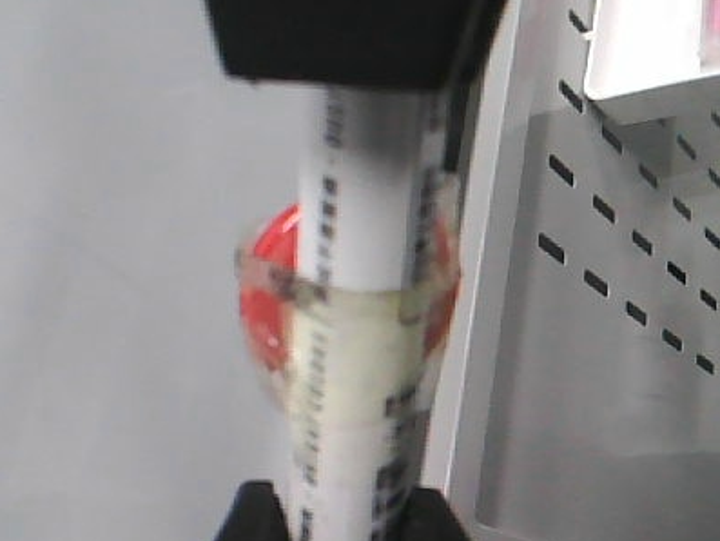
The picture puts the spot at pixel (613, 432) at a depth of 41.7 centimeters.
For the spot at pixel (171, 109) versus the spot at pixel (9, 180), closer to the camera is the spot at pixel (9, 180).
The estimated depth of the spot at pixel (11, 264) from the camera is 21.1 centimeters.
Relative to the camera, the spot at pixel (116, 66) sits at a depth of 23.9 centimeters.
